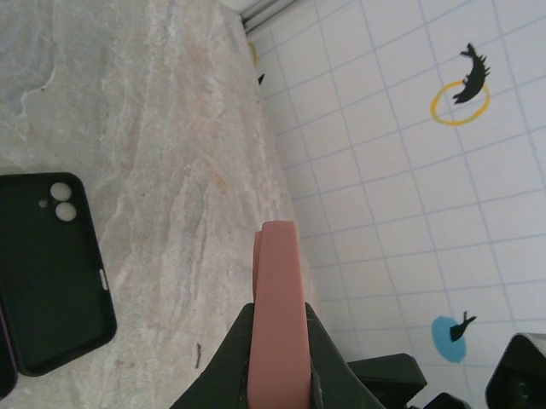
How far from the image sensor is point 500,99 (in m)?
0.483

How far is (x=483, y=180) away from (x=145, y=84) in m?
0.499

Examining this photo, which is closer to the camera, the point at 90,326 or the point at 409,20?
the point at 90,326

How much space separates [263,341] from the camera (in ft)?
0.235

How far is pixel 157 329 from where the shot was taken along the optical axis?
33.0 cm

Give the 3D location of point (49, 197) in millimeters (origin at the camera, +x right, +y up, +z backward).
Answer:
(-185, 7, -276)

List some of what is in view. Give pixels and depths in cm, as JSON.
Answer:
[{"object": "pink phone case", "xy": [277, 289], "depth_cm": 8.4}]

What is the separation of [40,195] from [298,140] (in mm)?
473

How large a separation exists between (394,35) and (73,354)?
0.603 metres

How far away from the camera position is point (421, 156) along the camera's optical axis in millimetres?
549

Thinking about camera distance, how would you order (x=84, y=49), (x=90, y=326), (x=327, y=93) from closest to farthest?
(x=90, y=326) < (x=84, y=49) < (x=327, y=93)

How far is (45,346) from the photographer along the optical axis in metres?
0.249

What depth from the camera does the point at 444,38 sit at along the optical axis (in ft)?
1.664

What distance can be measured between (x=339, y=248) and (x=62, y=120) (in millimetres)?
499

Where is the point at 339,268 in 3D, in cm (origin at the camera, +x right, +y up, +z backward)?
(13.1, -12.3, -65.5)

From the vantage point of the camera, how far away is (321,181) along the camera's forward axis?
0.647 m

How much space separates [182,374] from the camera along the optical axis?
342 mm

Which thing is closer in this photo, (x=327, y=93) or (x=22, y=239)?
(x=22, y=239)
